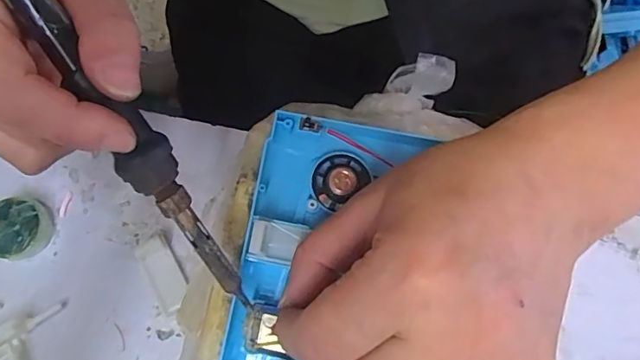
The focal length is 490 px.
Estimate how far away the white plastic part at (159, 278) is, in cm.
26.4
